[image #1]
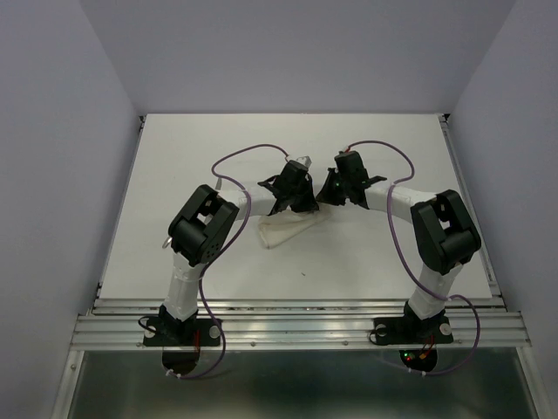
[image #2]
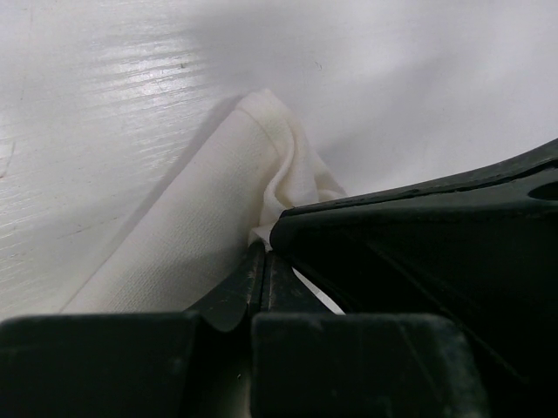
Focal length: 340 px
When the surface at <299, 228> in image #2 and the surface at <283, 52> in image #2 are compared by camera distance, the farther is the surface at <283, 52> in image #2.
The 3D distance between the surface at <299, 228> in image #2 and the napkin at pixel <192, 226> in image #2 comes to 4.5 centimetres.
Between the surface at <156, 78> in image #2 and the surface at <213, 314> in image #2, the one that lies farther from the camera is the surface at <156, 78> in image #2.
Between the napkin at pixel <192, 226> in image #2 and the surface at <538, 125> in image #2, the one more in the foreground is the napkin at pixel <192, 226> in image #2.
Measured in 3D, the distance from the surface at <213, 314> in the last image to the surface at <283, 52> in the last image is 11.4 centimetres.
